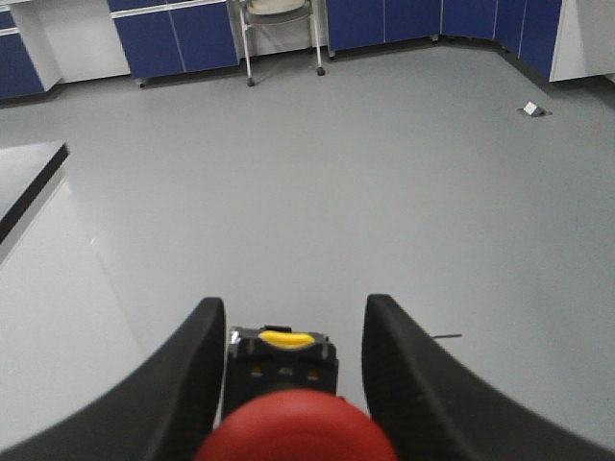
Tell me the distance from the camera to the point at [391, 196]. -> Approximately 6 feet.
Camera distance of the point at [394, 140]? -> It's about 8 feet away.
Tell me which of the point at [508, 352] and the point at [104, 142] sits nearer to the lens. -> The point at [508, 352] is in front.
